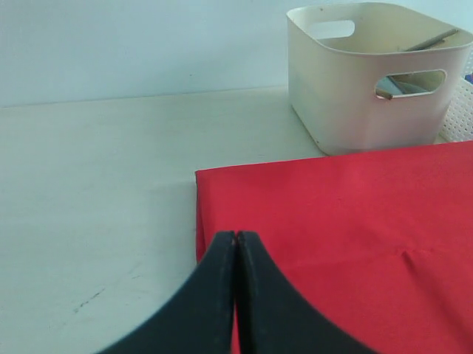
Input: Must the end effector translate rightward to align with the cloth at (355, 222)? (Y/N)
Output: Y
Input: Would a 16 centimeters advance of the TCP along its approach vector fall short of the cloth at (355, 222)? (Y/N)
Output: Y
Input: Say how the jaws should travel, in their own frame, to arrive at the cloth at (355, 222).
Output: 11.8 centimeters to the right; 11.3 centimeters down; 21.8 centimeters forward
